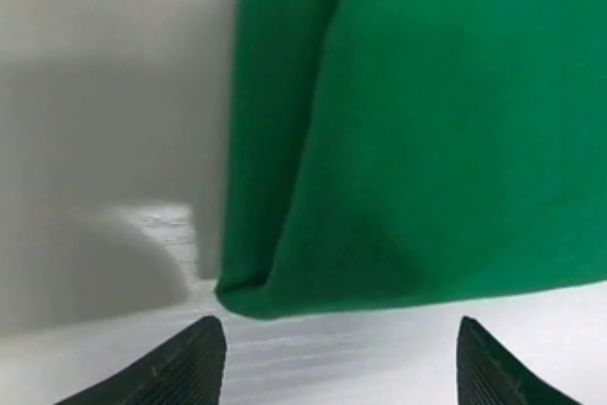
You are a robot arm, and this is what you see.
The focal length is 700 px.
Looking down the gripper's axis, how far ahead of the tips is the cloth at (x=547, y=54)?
around 1.9 inches
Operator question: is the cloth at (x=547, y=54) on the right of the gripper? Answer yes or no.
yes
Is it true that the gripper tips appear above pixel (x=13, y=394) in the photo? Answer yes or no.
yes
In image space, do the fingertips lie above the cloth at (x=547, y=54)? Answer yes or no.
no
